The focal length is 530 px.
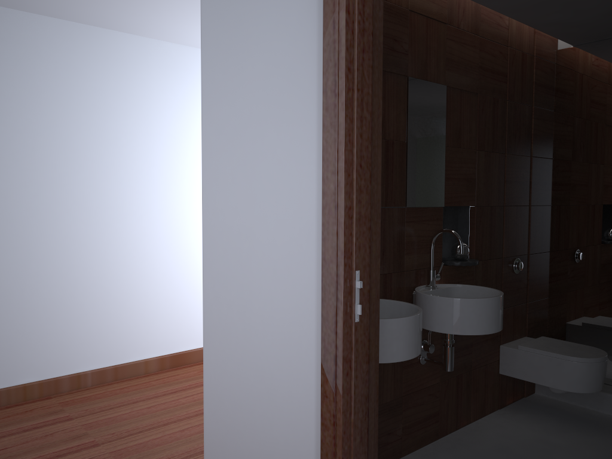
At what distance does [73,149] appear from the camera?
3544 mm

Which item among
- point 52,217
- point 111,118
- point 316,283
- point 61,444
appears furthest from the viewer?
point 111,118

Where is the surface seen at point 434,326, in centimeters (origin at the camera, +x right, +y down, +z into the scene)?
(59, 45, 245)

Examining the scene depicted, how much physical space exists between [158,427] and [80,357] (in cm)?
96

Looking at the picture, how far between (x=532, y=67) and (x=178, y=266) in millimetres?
2853

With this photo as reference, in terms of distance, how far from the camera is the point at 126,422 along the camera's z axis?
309cm

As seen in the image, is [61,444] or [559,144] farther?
[559,144]

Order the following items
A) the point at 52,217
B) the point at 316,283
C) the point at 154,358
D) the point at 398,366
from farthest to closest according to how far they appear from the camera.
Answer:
the point at 154,358
the point at 52,217
the point at 398,366
the point at 316,283

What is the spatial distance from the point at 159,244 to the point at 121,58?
1.36 metres

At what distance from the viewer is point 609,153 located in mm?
3338

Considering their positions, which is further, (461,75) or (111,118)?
(111,118)

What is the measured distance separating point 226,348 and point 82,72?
2525 mm

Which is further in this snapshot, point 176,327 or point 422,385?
point 176,327

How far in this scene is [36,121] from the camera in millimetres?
3390

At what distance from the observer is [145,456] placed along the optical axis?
2688 millimetres

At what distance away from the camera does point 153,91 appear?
3.89 metres

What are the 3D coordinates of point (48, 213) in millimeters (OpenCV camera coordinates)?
(-1684, -103, 3461)

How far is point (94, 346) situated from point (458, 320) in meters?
2.56

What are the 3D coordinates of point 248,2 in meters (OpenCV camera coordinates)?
(-0.19, -0.74, 1.74)

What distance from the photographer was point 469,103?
294 cm

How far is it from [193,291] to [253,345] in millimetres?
2508

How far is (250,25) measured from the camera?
173cm

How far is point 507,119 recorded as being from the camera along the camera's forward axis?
3204 mm
